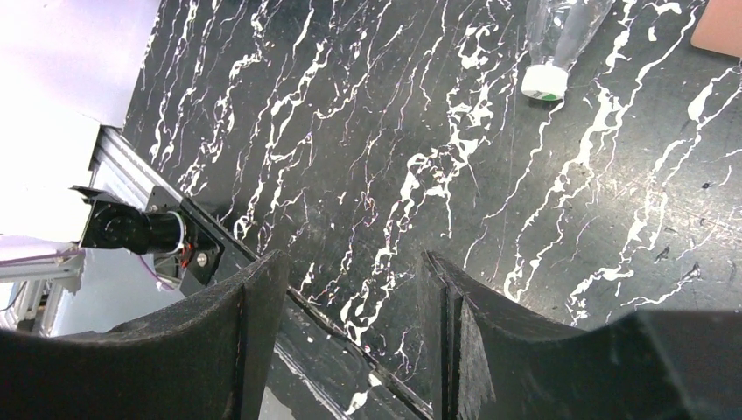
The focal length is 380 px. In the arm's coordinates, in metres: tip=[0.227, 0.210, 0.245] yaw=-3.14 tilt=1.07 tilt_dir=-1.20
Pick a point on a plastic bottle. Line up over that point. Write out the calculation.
Plastic bottle: pixel (563, 21)
Where the gripper would land: (498, 249)
Offset right in the image ≈ 0.065 m
Offset up in the image ≈ 0.172 m
Image right, in the arm's axes = (cos(yaw), sin(yaw)) = (cos(-3.14), sin(-3.14)) = (-1.000, -0.002)
Image up, in the arm's axes = (-sin(yaw), cos(yaw)) = (0.002, -1.000)
Move = offset right × image right + offset up × image up = 0.065 × (-1.000, -0.002) + 0.172 × (0.002, -1.000) = (-0.065, -0.172) m
Target = tip + move = (0.227, 0.210) + (-0.065, -0.172) = (0.162, 0.038) m
Length of the move = √((-0.065)² + (-0.172)²) = 0.184 m
Lined up before moving (within 0.02 m)? 0.184 ≥ 0.02, so no
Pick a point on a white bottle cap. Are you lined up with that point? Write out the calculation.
White bottle cap: pixel (544, 79)
Where the gripper would land: (498, 249)
Offset right in the image ≈ 0.051 m
Offset up in the image ≈ 0.131 m
Image right, in the arm's axes = (cos(yaw), sin(yaw)) = (cos(-3.14), sin(-3.14)) = (-1.000, -0.002)
Image up, in the arm's axes = (-sin(yaw), cos(yaw)) = (0.002, -1.000)
Move = offset right × image right + offset up × image up = 0.051 × (-1.000, -0.002) + 0.131 × (0.002, -1.000) = (-0.051, -0.131) m
Target = tip + move = (0.227, 0.210) + (-0.051, -0.131) = (0.176, 0.079) m
Length of the move = √((-0.051)² + (-0.131)²) = 0.141 m
Lined up (within 0.02 m)? 0.141 ≥ 0.02, so no
